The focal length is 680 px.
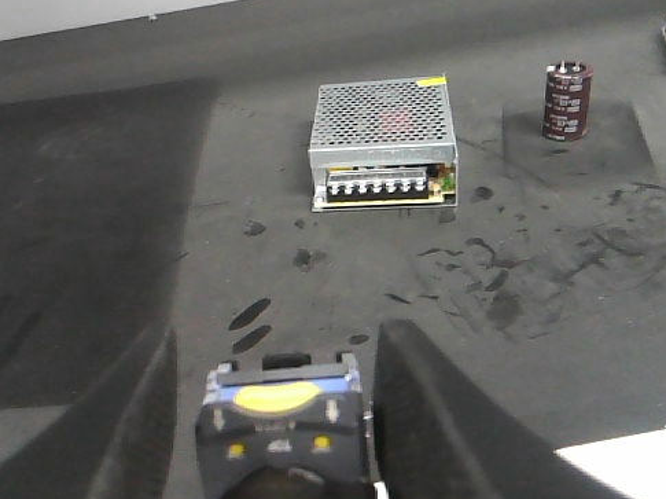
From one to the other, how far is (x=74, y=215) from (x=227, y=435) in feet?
1.43

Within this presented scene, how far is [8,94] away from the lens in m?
0.71

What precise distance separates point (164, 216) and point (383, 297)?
0.18 m

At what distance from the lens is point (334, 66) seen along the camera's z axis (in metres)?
0.67

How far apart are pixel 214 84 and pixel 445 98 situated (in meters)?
0.26

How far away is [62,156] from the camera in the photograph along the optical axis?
0.58 m

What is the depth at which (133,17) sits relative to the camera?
873 mm

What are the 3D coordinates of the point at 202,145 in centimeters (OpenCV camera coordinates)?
(-11.1, -8.8, 56.7)

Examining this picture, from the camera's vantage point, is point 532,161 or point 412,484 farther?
point 532,161

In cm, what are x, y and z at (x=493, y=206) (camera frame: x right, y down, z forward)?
(10.5, -2.8, 45.7)

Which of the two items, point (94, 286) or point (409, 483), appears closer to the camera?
point (409, 483)

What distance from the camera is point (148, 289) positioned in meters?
0.42

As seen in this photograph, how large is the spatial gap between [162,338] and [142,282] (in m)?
0.33

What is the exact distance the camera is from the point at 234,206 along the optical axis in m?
0.49

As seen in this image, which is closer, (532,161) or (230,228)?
(230,228)

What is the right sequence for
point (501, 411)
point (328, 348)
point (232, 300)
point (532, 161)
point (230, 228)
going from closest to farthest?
1. point (501, 411)
2. point (328, 348)
3. point (232, 300)
4. point (230, 228)
5. point (532, 161)

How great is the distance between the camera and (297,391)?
0.11 meters

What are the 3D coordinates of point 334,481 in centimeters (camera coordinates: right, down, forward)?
(0.0, 3.4, 10.3)

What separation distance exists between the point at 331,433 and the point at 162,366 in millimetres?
27

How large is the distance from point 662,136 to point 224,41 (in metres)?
0.47

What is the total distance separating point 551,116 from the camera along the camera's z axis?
50.8 centimetres

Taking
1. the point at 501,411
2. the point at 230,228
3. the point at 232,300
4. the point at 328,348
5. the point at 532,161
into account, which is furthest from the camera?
the point at 532,161

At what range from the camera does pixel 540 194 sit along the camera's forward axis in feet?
1.52
